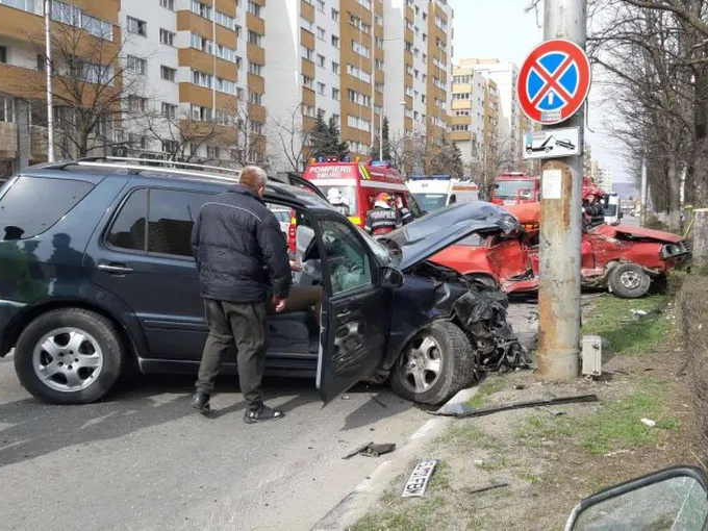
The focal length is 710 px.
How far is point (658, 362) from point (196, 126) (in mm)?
32907

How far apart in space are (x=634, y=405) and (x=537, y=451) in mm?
1285

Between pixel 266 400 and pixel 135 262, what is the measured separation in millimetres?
1547

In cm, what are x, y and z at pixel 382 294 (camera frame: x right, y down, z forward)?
(22, 22, 551)

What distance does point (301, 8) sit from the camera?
53290mm

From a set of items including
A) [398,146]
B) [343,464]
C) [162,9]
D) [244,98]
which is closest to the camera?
[343,464]

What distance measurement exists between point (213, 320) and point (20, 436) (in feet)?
4.94

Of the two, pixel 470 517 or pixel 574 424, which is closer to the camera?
pixel 470 517

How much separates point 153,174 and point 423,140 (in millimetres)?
56836

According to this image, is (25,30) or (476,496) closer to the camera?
(476,496)

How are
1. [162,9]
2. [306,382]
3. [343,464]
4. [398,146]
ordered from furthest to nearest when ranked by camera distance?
[398,146] > [162,9] > [306,382] > [343,464]

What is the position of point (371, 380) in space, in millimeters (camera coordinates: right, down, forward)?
(153, 1015, 6237)

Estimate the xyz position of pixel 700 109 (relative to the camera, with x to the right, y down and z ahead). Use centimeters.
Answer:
(823, -370, 1654)

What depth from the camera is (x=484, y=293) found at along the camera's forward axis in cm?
666

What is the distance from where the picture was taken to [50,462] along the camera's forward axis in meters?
4.47

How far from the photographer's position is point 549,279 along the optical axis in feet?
19.3

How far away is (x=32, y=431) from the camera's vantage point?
5021mm

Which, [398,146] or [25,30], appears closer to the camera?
[25,30]

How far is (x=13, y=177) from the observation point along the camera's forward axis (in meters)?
5.83

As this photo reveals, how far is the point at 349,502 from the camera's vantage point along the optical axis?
3673 mm

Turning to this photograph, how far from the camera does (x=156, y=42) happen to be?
3936 cm

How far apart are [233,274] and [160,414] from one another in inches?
52.8

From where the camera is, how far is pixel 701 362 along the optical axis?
14.1 feet
